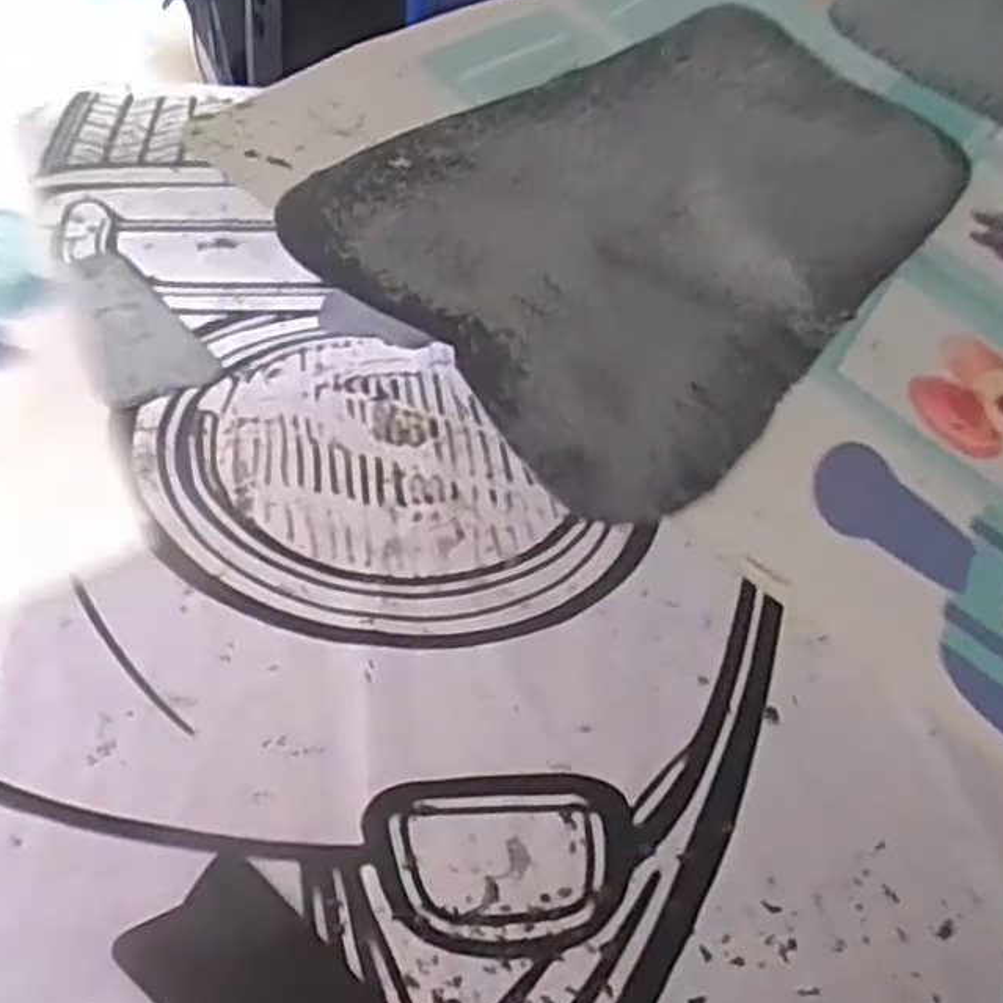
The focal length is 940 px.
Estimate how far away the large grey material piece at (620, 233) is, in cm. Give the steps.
Edges: (920, 115), (567, 507)
Actual span ≈ 13.2 cm
Span in the image = √((920 - 567)² + (507 - 115)²) = 528 px
Distance from the camera = focal length · actual span / span in the image = 940 · 13.2 / 528 = 23.5 cm
